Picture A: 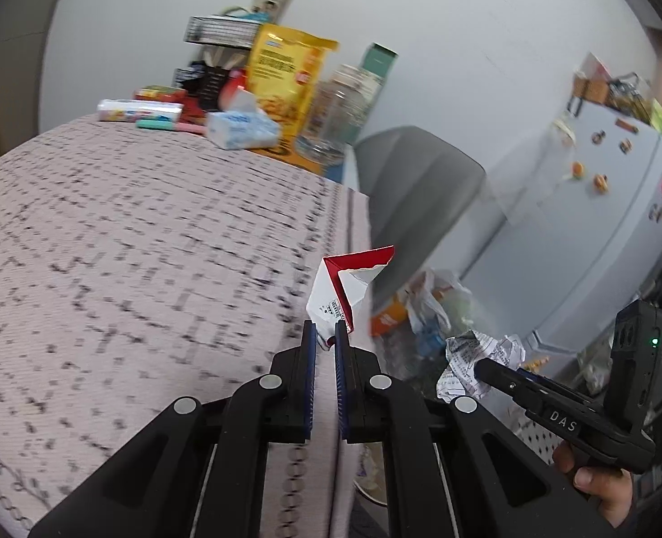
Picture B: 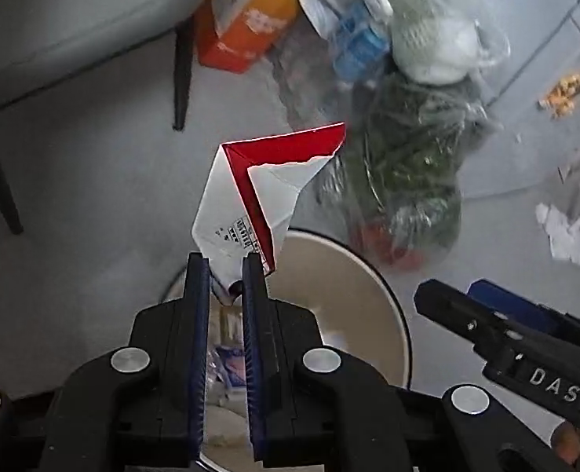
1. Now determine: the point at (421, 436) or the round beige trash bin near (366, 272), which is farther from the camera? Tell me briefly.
The round beige trash bin near (366, 272), I'd say.
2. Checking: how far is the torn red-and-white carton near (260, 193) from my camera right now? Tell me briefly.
Roughly 15.1 centimeters from the viewpoint.
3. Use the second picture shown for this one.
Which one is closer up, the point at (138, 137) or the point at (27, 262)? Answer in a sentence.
The point at (27, 262) is nearer.
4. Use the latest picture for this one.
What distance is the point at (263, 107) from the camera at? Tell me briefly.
Close to 103.5 centimeters.
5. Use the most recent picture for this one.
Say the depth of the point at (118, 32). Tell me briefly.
Approximately 47.4 centimeters.
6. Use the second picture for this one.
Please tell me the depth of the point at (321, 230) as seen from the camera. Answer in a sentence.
It's about 97.0 centimeters away.
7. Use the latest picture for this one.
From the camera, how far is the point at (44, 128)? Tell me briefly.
Approximately 83.5 centimeters.
